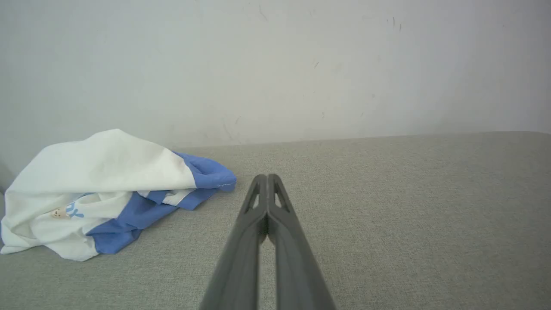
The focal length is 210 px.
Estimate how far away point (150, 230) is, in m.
0.263
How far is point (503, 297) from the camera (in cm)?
17.8
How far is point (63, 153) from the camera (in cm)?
25.0
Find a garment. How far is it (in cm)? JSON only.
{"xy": [100, 184], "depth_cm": 23.6}
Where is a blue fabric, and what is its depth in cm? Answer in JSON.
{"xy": [113, 234], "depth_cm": 24.1}
